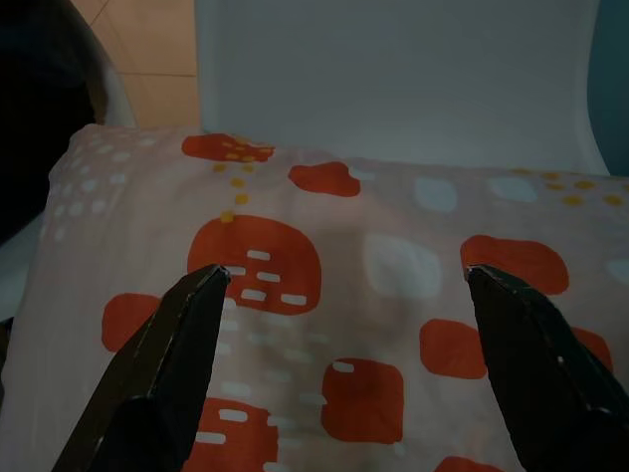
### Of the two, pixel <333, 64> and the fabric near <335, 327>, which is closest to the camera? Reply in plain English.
It's the fabric near <335, 327>.

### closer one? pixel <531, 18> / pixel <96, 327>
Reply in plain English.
Pixel <96, 327>, it seems.

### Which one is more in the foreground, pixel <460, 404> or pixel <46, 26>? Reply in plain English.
Pixel <460, 404> is nearer the lens.

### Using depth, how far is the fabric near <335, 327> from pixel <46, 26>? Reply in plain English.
Straight line: 44.3 centimeters.

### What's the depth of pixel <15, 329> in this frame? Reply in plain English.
Approximately 29.2 centimeters.

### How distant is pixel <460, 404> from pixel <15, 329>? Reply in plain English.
Around 30.9 centimeters.

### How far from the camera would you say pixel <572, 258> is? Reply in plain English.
It's about 28.7 centimeters away.

